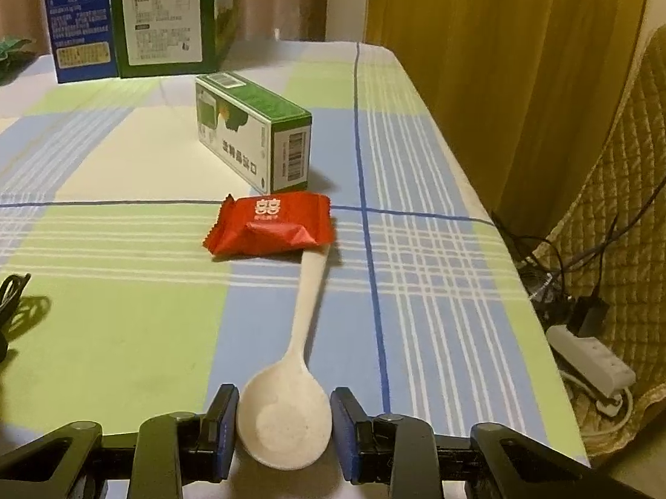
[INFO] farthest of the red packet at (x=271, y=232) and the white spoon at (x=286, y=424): red packet
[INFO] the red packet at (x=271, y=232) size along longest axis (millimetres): 69
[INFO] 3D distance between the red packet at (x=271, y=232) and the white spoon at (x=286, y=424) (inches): 4.9
